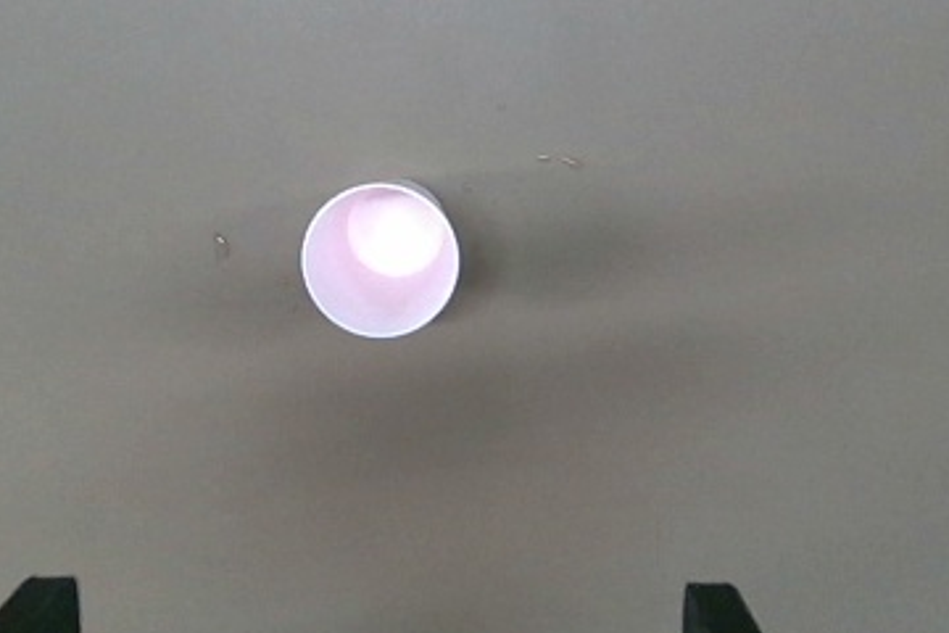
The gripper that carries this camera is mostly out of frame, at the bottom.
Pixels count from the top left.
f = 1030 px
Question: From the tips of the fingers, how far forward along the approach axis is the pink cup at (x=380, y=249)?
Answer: 0.406 m

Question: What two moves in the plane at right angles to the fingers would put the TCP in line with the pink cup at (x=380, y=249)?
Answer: left by 0.029 m, up by 0.011 m

